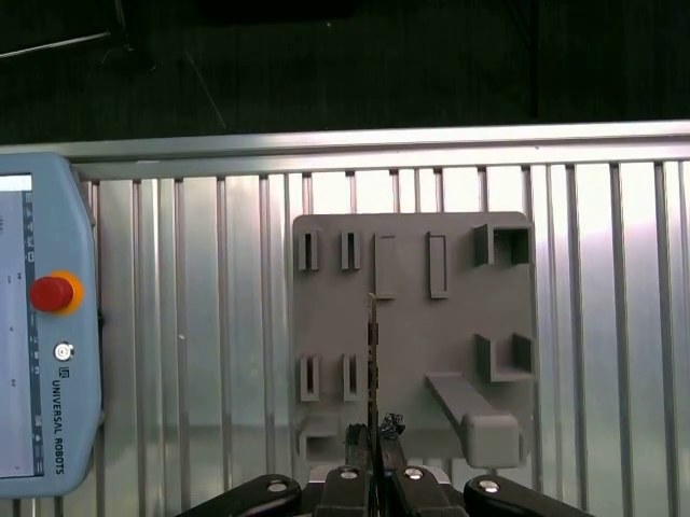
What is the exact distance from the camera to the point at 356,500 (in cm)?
10.3

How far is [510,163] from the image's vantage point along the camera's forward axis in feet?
1.258

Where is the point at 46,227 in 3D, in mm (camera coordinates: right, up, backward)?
(-252, 31, -360)

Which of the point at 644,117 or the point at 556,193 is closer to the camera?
the point at 556,193

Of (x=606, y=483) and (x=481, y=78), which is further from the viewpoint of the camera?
(x=481, y=78)

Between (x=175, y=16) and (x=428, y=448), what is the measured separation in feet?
4.296

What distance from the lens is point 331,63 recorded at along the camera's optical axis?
46.32 inches

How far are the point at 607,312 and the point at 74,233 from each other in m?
0.468

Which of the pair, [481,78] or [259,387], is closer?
[259,387]

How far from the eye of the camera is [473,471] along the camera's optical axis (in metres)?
0.379

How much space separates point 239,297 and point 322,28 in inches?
41.40

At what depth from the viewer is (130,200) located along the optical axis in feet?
1.284

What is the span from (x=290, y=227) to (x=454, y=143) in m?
0.166

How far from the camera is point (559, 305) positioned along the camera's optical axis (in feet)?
1.242

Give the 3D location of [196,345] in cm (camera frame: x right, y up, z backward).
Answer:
(-13.3, -7.4, -38.8)

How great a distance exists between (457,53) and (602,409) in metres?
1.069

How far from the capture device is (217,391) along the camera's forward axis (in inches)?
15.23

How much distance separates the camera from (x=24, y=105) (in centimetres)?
119.9

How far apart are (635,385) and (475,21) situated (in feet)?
3.680

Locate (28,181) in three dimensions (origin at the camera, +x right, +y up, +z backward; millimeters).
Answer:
(-270, 71, -363)

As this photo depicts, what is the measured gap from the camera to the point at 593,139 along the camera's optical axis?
381 mm
